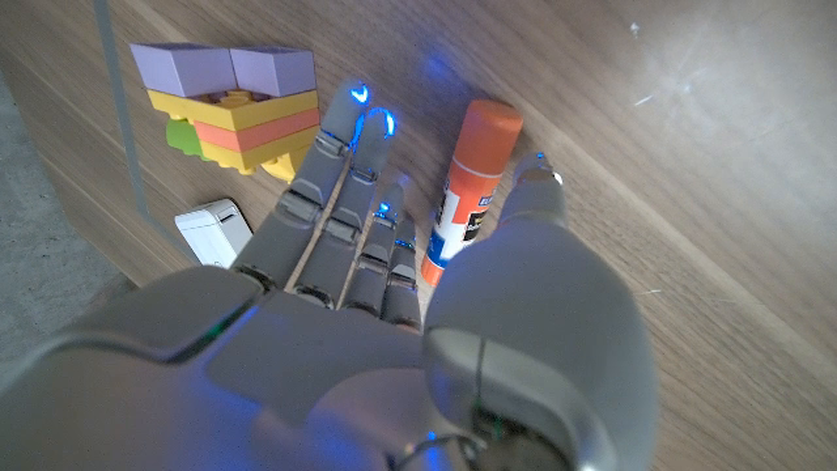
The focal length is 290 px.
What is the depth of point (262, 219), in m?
0.278
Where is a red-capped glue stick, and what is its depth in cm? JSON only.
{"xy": [492, 124], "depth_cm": 13.3}
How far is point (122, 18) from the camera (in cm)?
22.9
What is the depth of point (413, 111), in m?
0.166
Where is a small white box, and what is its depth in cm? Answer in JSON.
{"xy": [213, 228], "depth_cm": 26.7}
